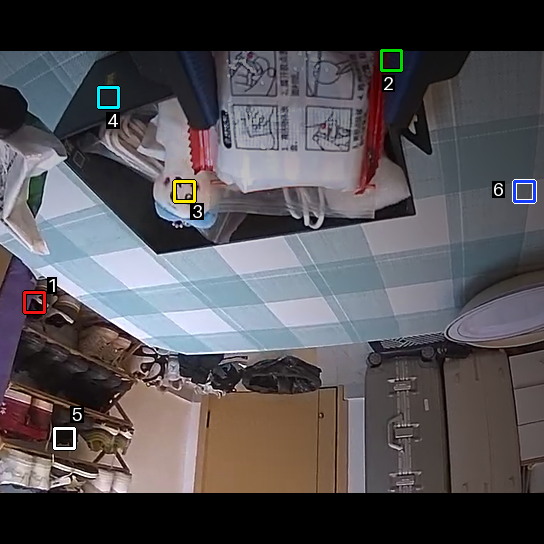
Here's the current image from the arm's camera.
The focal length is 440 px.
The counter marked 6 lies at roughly 0.32 m from the camera.
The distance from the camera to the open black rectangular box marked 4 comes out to 0.21 m.
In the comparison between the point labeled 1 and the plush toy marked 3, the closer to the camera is the plush toy marked 3.
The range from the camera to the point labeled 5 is 1.55 m.
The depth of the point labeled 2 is 0.10 m.
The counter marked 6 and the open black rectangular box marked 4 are 0.32 m apart.
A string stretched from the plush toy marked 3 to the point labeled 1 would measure 1.54 m.
